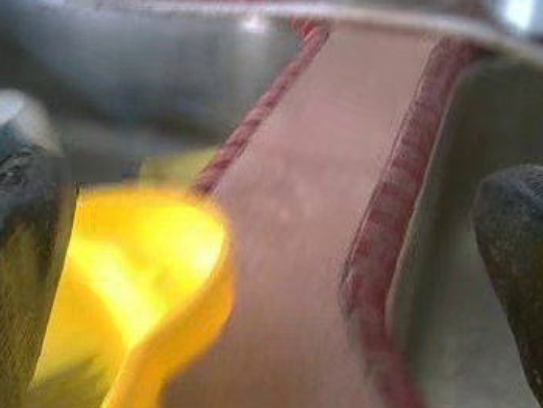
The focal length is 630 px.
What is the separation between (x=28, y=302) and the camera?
80 millimetres

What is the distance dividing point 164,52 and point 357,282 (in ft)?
1.079

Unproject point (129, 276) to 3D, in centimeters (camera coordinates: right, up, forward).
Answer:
(-3.2, -1.6, 14.4)

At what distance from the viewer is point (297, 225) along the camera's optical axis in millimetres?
239

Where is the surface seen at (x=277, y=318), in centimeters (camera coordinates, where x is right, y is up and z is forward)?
(0.2, -3.5, 20.1)

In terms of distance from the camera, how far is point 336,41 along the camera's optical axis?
383 mm

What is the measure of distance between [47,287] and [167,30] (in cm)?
41.6

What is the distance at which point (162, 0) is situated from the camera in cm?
46.1

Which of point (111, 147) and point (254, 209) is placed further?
point (111, 147)

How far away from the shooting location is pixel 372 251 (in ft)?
0.752

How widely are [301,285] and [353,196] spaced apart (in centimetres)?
5.6

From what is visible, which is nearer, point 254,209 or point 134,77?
point 254,209

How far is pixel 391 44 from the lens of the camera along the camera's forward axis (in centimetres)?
37.7

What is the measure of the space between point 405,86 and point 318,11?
0.107 meters

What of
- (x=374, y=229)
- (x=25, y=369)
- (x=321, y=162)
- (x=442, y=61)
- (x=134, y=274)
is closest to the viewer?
(x=25, y=369)

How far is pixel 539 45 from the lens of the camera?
378mm

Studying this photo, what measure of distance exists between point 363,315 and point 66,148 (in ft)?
1.390

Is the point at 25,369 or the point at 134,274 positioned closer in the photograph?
the point at 25,369

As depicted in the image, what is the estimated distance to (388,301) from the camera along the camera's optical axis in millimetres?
215

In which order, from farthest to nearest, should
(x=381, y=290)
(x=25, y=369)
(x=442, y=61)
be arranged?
1. (x=442, y=61)
2. (x=381, y=290)
3. (x=25, y=369)

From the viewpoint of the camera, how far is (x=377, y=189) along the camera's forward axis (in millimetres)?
259

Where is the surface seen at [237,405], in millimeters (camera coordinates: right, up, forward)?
(-9, -54, 175)

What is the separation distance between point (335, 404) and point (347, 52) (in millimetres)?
244
